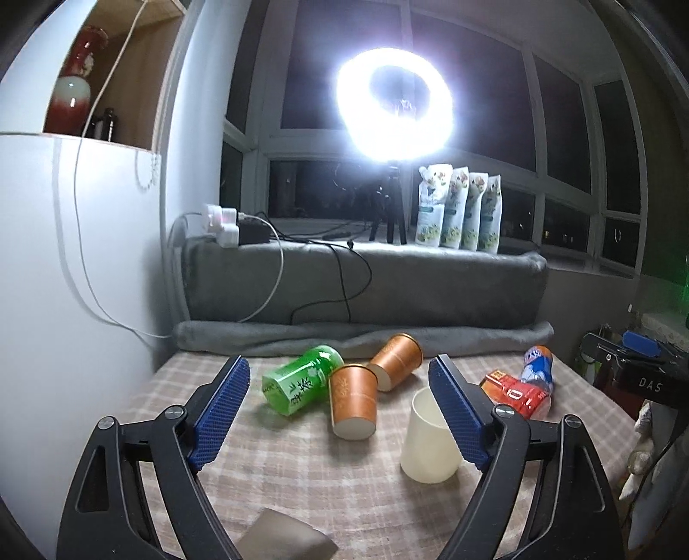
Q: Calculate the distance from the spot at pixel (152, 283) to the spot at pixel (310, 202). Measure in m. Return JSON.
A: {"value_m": 0.928}
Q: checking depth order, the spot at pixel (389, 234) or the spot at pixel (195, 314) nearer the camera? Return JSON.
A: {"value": "spot at pixel (195, 314)"}
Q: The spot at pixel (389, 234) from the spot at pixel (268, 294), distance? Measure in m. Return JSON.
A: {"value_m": 0.298}
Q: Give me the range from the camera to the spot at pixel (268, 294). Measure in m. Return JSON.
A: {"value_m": 0.498}
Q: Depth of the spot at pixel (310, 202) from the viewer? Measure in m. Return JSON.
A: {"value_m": 1.240}
